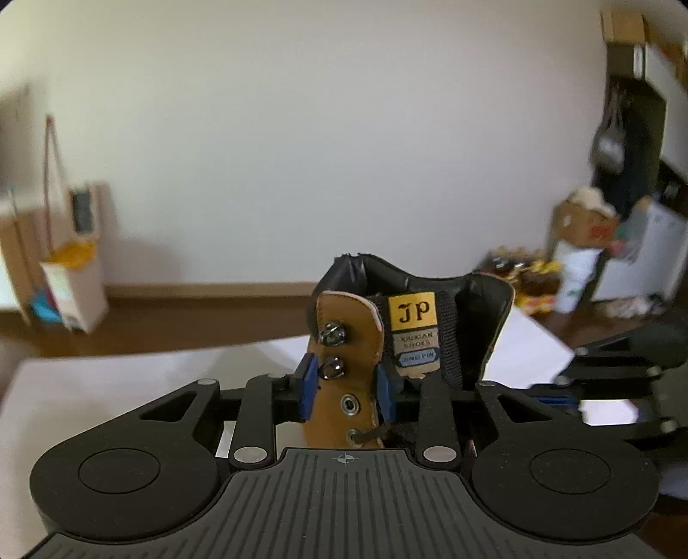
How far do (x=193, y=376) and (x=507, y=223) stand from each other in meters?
1.84

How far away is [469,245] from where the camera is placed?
174.7 cm

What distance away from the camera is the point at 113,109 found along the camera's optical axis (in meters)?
1.03

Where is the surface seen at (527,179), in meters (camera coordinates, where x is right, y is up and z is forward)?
(1.050, 0.600, 1.581)

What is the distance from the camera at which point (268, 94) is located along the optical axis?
3.894 feet

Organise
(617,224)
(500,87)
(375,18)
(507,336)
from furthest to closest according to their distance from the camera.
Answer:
1. (617,224)
2. (500,87)
3. (375,18)
4. (507,336)

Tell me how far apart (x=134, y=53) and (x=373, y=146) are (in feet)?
4.07

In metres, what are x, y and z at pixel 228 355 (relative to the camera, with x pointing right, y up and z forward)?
(-0.145, -0.089, 0.371)

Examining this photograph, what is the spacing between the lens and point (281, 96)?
3.949ft

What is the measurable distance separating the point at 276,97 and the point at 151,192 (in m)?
0.72

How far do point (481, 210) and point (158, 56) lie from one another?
1.82 meters

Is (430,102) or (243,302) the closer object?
(430,102)

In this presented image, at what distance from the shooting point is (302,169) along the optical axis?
1389mm

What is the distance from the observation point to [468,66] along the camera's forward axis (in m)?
1.22

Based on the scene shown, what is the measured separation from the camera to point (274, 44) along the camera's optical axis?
107.4 centimetres

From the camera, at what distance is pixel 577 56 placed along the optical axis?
120.0 cm

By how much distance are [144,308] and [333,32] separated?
1616mm

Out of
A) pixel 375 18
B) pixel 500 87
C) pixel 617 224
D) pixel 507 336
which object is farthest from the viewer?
pixel 617 224

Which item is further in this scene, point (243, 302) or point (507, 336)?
point (243, 302)

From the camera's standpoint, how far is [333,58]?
1149 mm

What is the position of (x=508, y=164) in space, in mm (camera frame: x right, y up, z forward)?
(889, 649, 1521)

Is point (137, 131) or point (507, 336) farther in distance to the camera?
point (137, 131)

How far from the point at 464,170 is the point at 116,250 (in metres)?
1.85
